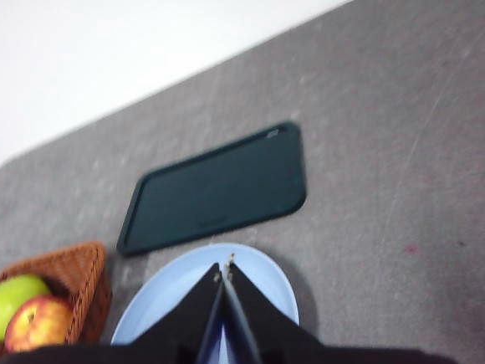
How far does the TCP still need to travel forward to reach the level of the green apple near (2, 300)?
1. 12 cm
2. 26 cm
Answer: 2
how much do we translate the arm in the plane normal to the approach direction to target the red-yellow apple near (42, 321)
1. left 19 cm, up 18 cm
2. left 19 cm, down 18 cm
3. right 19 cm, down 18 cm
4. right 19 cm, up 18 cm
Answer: 2
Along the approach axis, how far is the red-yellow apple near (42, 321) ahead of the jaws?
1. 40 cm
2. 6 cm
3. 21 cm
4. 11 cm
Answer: 3
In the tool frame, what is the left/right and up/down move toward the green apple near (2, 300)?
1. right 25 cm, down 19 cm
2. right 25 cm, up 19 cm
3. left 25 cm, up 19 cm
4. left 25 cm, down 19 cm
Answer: 4
